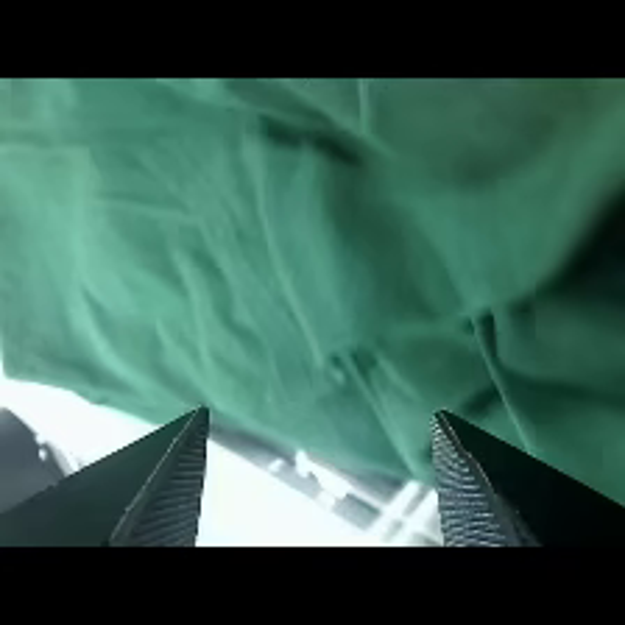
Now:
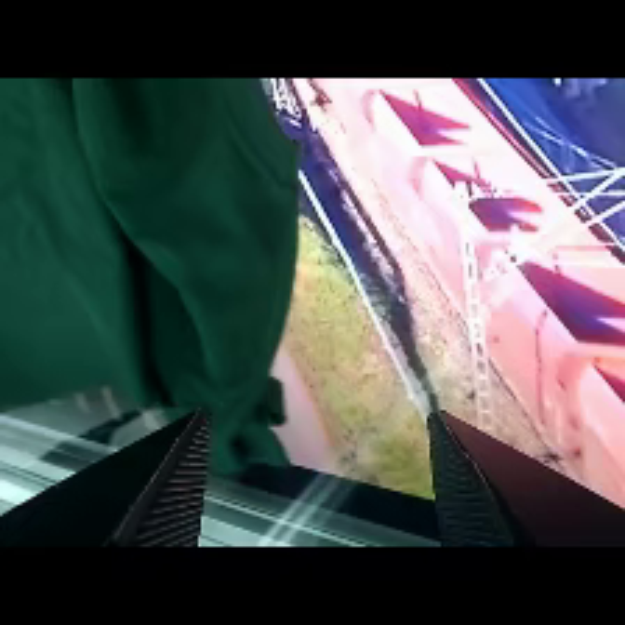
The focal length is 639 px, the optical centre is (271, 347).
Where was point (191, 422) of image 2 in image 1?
on the gripper
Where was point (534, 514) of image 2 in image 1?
on the gripper
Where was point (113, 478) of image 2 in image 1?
on the gripper
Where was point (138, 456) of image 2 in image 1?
on the gripper
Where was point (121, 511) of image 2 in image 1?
on the gripper
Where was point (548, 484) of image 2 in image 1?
on the gripper
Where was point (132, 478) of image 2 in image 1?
on the gripper
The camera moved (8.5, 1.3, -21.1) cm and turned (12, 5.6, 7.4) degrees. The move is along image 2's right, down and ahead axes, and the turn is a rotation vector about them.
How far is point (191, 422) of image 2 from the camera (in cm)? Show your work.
Same point in image 1: it moves with the camera, so can't triangulate
Depth ≈ 15.9 cm
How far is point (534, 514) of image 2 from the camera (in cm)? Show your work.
Same point in image 1: it moves with the camera, so can't triangulate
Depth ≈ 12.1 cm
